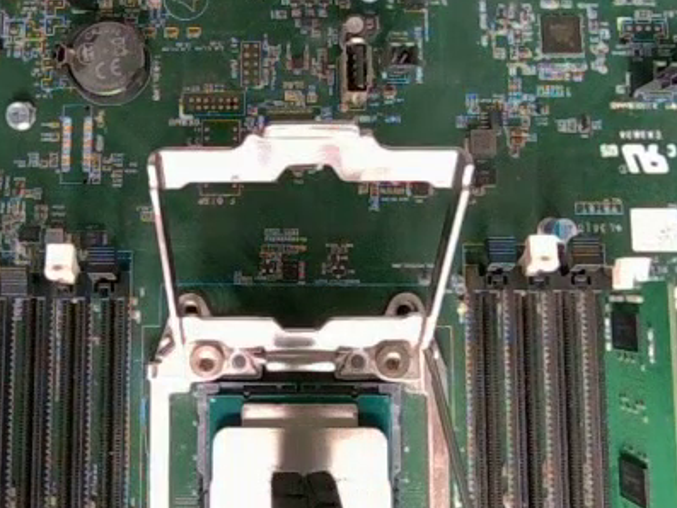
the thin metal locking lever located at (444, 423) or the cpu cover located at (309, 155) nearer to camera Answer: The cpu cover.
Give me the depth of pixel (442, 435). Use cm. Answer: 17.7 cm.
How much farther off is pixel (295, 300) than pixel (324, 498), in cm? Answer: 3.7 cm.
